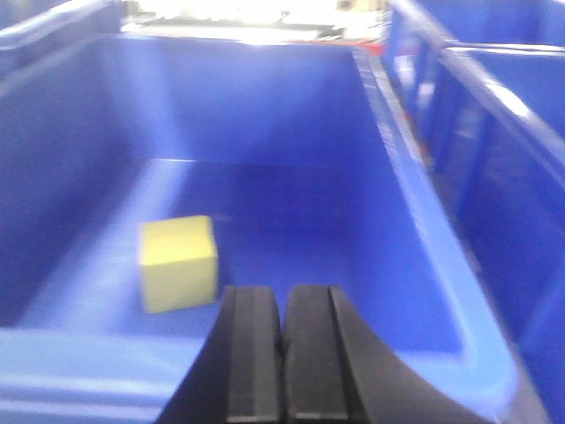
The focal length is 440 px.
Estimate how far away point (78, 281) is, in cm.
41.2
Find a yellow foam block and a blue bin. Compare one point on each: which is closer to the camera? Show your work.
Yellow foam block: pixel (179, 252), depth ≈ 36.9 cm
Blue bin: pixel (126, 132), depth ≈ 59.0 cm
Comparison: 36.9 < 59.0
Closer to the camera: yellow foam block
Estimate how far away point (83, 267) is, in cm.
42.7
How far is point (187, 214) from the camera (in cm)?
51.1
